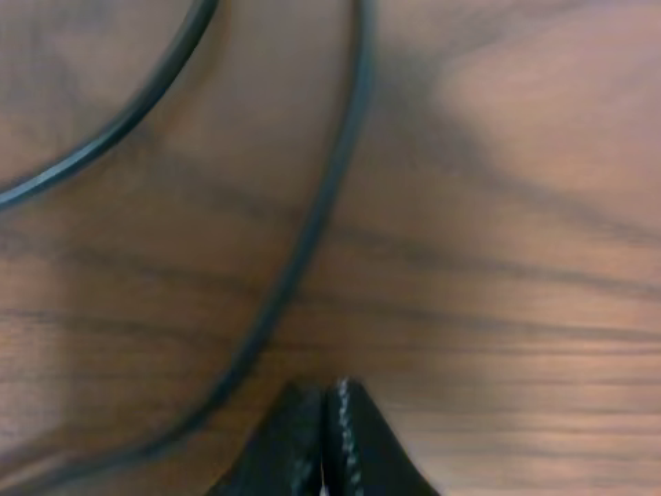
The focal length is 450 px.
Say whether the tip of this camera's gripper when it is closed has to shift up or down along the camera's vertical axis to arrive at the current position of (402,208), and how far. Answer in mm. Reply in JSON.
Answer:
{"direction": "up", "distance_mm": 43}

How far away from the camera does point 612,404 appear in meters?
0.117

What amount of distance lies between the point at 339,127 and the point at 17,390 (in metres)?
0.093

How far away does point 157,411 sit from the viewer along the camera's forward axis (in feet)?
0.323

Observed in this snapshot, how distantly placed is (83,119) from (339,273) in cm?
6.8

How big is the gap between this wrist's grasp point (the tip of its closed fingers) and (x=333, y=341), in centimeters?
1.6

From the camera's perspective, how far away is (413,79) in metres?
0.113

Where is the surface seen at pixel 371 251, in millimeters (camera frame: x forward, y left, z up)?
(108, -10, -1)

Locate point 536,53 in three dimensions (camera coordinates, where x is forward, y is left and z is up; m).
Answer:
(0.119, -0.054, 0.052)

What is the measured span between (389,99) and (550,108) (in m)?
0.044

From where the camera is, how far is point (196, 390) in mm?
100

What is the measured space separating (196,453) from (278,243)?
0.167 ft

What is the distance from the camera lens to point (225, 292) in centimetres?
10.2

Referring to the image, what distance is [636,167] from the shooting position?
0.122 m

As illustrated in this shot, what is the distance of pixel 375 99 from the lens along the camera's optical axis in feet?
0.363

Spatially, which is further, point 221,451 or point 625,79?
point 625,79

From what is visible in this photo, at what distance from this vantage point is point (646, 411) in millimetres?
118

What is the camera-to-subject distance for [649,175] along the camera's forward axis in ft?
0.401

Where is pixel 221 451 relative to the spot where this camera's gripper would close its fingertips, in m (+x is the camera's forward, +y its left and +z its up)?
(0.005, 0.022, -0.012)

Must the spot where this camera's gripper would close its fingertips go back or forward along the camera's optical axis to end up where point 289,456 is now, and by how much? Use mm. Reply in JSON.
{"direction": "back", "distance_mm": 28}

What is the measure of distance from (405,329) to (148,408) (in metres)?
0.062

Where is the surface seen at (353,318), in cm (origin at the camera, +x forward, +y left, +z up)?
(10.7, -0.5, -1.7)

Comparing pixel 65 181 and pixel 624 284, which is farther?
pixel 624 284

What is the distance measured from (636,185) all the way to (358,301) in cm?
8.3

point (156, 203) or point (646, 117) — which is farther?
point (646, 117)
